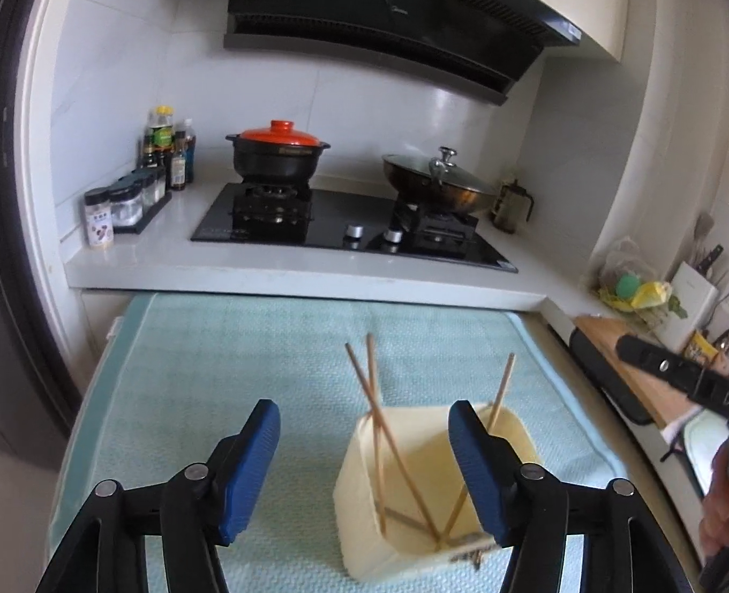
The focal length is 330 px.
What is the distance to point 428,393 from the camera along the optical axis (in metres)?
0.453

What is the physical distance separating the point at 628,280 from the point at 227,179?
123.1cm

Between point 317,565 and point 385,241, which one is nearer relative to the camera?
point 317,565

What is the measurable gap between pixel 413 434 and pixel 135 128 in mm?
933

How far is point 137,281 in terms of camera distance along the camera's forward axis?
481mm

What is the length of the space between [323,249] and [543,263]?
2.264 ft

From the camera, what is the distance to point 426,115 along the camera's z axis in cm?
97.5

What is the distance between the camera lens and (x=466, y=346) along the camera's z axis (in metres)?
0.568

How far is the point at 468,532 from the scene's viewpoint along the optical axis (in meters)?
0.270

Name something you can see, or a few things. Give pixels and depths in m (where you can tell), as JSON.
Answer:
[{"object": "cream utensil holder", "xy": [435, 495], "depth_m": 0.307}, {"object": "black hob", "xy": [344, 224]}, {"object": "orange lid", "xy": [280, 135], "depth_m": 0.657}, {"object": "lidded wok", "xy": [435, 181], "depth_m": 0.691}, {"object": "light blue mat", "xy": [237, 363], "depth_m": 0.422}]

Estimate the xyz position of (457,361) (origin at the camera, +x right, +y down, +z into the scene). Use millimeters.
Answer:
(156, 106, 529)

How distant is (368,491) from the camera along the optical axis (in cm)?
19.5

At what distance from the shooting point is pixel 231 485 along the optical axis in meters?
0.070

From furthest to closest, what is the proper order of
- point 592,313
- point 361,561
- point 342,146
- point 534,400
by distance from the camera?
point 342,146
point 592,313
point 534,400
point 361,561

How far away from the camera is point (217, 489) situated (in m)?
0.068

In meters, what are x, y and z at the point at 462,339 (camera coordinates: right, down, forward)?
(0.179, 0.076, 0.582)

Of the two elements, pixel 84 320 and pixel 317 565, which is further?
pixel 84 320

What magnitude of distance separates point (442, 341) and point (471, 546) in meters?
0.412
